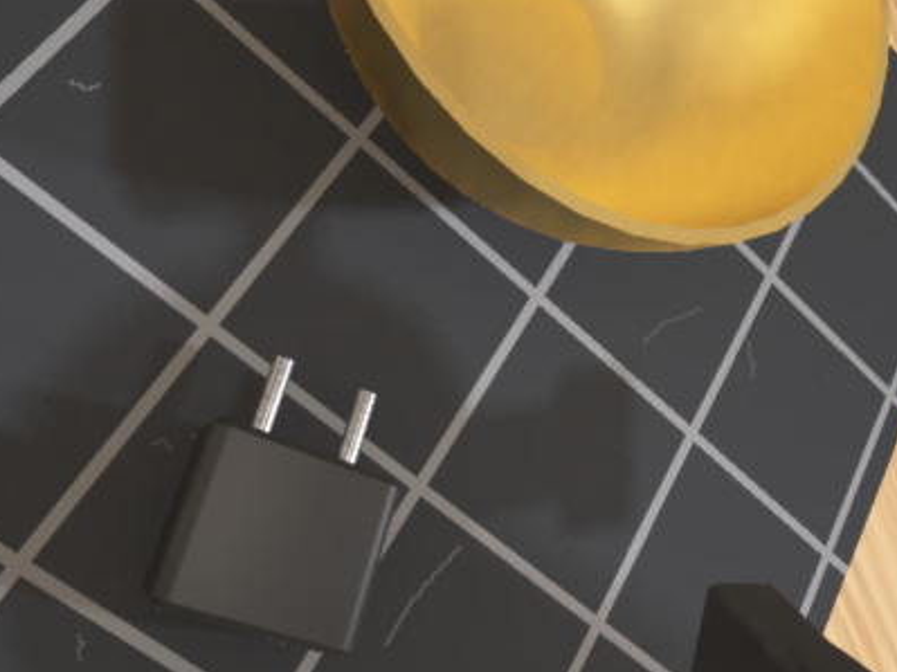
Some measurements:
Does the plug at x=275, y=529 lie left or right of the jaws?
left
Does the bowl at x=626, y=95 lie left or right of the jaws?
right
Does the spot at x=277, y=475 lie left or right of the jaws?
left
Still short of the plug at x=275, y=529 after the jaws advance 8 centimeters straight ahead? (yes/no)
no
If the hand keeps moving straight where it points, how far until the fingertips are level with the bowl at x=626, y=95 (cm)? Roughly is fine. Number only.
13
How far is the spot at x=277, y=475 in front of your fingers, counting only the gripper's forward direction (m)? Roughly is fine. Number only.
0.04
